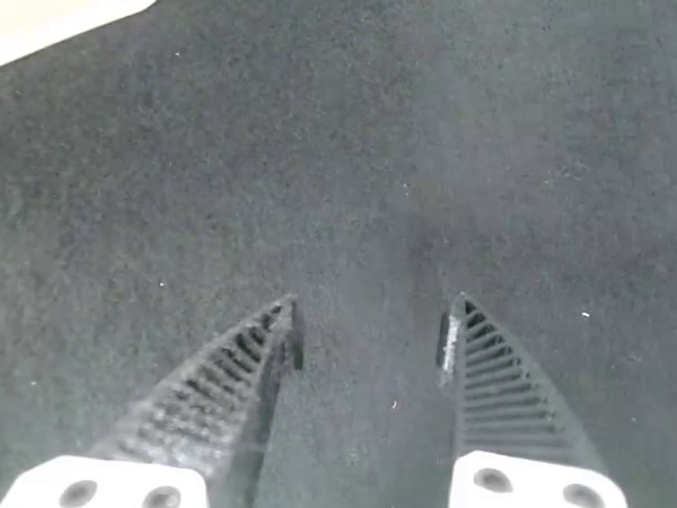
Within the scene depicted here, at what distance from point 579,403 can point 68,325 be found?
0.606 feet

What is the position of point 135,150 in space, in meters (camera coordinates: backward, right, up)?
(-0.191, -0.076, 0.039)

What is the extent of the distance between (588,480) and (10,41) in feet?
0.735

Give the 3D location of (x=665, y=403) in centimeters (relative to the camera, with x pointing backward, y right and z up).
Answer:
(-18.5, 11.6, -5.3)

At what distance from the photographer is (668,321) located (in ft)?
0.617

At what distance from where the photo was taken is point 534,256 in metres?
0.190

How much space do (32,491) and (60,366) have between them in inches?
4.91

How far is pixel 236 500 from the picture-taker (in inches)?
3.41

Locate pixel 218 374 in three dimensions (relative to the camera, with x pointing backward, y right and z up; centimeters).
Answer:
(-9.7, -2.3, -2.3)

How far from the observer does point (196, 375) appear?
0.317 ft

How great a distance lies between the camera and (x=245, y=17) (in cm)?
19.6

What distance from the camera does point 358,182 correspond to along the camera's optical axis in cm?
19.1

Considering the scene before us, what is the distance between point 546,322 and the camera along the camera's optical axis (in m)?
0.187

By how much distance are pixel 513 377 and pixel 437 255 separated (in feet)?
0.313

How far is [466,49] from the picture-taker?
196 millimetres

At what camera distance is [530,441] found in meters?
0.083

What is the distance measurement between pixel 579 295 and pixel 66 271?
18.7 centimetres

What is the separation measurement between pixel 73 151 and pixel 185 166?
4.2 centimetres
